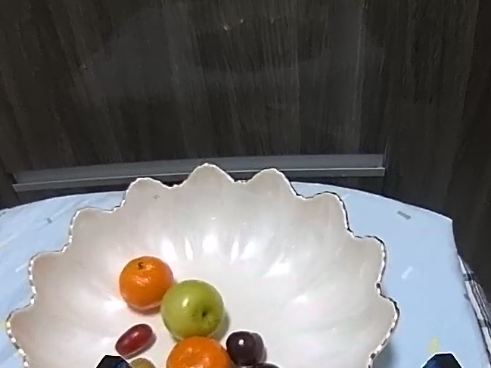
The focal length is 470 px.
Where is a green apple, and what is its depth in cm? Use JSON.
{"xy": [192, 307], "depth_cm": 34.3}
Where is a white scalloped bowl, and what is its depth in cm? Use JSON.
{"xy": [297, 280], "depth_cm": 40.0}
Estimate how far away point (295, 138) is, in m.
0.627
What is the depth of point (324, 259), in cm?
38.6
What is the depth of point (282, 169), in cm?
64.2
